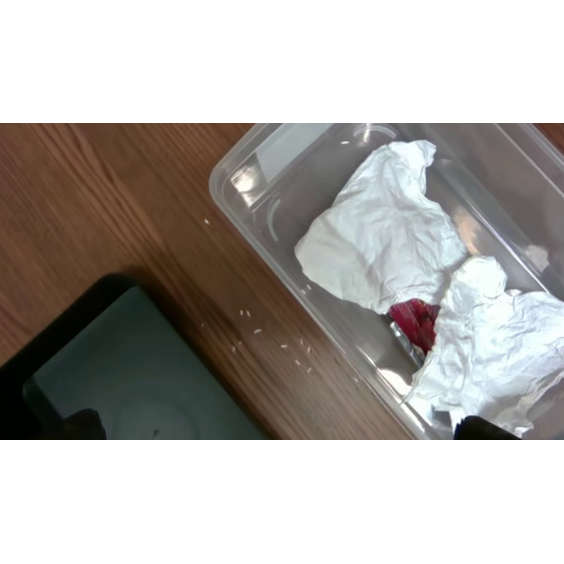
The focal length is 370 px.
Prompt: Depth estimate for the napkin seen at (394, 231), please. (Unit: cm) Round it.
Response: 31

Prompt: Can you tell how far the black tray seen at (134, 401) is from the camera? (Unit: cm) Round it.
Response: 35

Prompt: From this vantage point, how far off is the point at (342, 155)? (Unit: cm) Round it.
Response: 35

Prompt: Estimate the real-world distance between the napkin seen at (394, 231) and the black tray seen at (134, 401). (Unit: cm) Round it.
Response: 29

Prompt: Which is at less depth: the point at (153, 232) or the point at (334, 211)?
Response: point at (334, 211)

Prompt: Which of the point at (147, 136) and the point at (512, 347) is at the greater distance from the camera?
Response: point at (147, 136)

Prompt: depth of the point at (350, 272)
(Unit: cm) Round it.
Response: 32

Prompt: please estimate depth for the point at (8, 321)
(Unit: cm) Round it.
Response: 36

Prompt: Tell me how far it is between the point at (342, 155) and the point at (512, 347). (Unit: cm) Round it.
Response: 23

